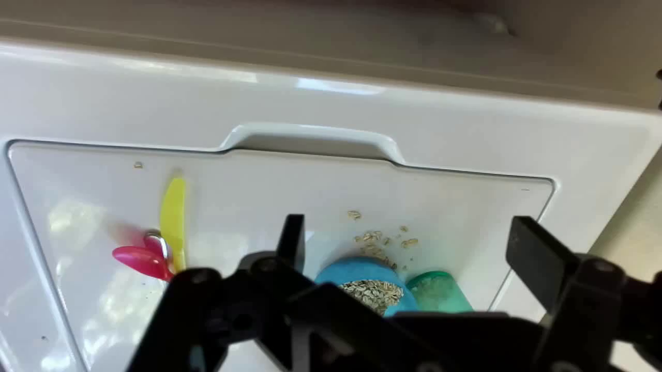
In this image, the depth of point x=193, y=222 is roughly 363 mm.
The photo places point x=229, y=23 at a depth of 315 mm.
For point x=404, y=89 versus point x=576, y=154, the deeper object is point x=576, y=154.
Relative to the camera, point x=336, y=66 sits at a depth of 304 mm.
